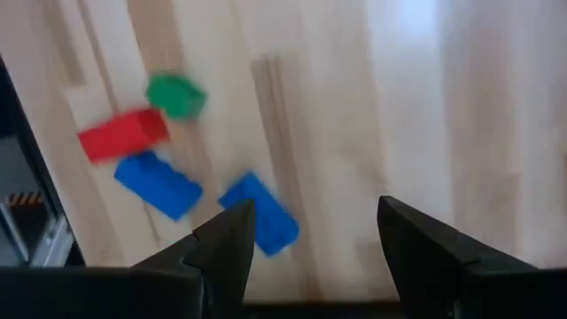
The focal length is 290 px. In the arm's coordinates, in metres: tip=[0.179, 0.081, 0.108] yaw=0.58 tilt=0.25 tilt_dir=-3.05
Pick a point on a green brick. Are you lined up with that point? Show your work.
Green brick: pixel (175, 94)
Spot straight below the gripper: (334, 149)
Gap right in the picture ~ -0.113 m
Gap up in the picture ~ 0.041 m
Picture right, in the arm's axes = (cos(yaw), sin(yaw)) = (cos(0.58), sin(0.58)) = (0.836, 0.548)
Picture up, in the arm's axes = (-sin(yaw), cos(yaw)) = (-0.548, 0.836)
Move = gap right * picture right + gap up * picture up = -0.113 * (0.836, 0.548) + 0.041 * (-0.548, 0.836) = (-0.117, -0.028) m
Target = tip + move = (0.179, 0.081) + (-0.117, -0.028) = (0.062, 0.053) m
Distance to move = sqrt((-0.117)**2 + (-0.028)**2) = 0.120 m
Lined up (within 0.02 m)? 0.120 >= 0.02, so no
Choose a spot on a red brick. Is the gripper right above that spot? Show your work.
Red brick: pixel (123, 134)
Spot straight below the gripper: (334, 149)
Gap right in the picture ~ -0.161 m
Gap up in the picture ~ 0.011 m
Picture right, in the arm's axes = (cos(yaw), sin(yaw)) = (cos(0.58), sin(0.58)) = (0.836, 0.548)
Picture up, in the arm's axes = (-sin(yaw), cos(yaw)) = (-0.548, 0.836)
Move = gap right * picture right + gap up * picture up = -0.161 * (0.836, 0.548) + 0.011 * (-0.548, 0.836) = (-0.141, -0.079) m
Target = tip + move = (0.179, 0.081) + (-0.141, -0.079) = (0.038, 0.002) m
Distance to move = sqrt((-0.141)**2 + (-0.079)**2) = 0.162 m
Lined up (within 0.02 m)? 0.162 >= 0.02, so no
